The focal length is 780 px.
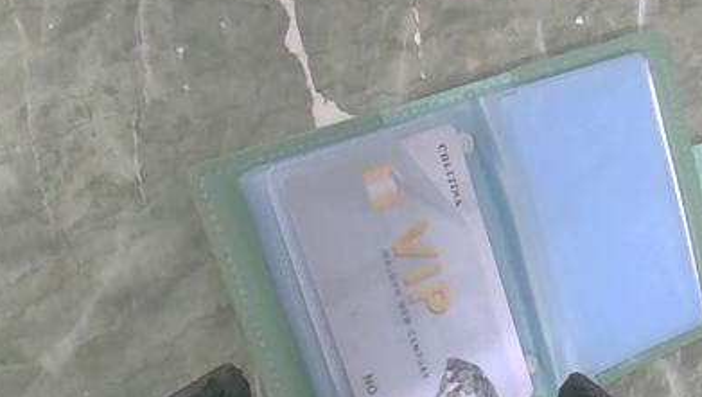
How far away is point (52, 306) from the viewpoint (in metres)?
0.20

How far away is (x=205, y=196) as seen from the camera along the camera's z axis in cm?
21.3

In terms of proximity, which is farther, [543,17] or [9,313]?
[543,17]

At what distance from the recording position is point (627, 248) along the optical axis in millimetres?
239

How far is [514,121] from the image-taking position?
22.9cm

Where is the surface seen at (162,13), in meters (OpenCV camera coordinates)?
(-0.048, -0.047, 0.215)

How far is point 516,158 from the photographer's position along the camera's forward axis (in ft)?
0.75

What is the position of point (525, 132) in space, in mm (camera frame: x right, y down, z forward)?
(52, -19, 230)

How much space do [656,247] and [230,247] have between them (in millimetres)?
135

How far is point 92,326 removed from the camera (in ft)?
0.67

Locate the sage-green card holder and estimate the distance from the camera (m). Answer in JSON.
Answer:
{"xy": [465, 263], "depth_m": 0.221}

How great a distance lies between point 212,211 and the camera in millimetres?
213

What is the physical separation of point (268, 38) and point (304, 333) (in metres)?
0.08

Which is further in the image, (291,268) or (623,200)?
(623,200)

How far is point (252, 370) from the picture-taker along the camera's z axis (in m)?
0.21

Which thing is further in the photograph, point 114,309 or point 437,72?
point 437,72

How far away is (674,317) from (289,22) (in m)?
0.15
